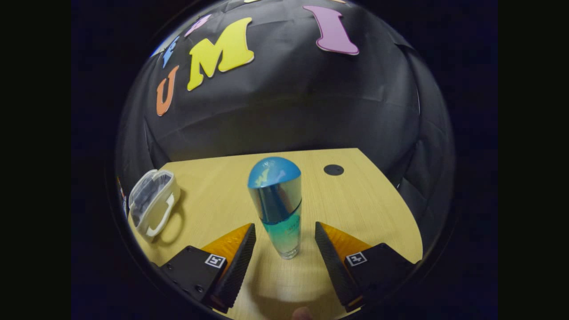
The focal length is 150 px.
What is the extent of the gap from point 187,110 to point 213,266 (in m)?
0.734

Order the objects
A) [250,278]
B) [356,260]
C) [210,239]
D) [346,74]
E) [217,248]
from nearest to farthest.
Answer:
[356,260] → [217,248] → [250,278] → [210,239] → [346,74]

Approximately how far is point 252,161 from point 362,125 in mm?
469

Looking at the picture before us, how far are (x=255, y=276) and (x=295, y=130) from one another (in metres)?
0.548

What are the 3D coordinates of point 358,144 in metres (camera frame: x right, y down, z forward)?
(0.331, -0.144, 0.556)

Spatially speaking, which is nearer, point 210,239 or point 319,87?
point 210,239

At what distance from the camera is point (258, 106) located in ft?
1.664

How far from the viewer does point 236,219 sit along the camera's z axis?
0.284 metres

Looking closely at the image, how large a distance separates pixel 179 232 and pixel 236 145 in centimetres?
48.0

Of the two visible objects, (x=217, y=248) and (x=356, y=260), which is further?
(x=217, y=248)

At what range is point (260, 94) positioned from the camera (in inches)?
18.54

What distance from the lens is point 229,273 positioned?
0.063 m

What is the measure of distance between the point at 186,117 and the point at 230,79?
29.9cm

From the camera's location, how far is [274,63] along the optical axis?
1.235ft

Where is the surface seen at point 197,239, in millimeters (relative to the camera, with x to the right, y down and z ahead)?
(-176, 156, 235)

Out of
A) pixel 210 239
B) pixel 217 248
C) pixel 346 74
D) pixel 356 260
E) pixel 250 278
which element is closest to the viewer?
pixel 356 260

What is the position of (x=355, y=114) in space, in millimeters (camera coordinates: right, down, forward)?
(290, -263, 483)

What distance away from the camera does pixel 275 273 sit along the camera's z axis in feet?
0.550

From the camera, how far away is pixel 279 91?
0.457m

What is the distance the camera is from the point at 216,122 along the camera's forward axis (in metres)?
0.562

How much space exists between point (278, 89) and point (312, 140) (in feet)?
0.876

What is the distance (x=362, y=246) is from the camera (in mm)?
88

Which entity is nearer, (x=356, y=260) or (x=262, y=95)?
(x=356, y=260)
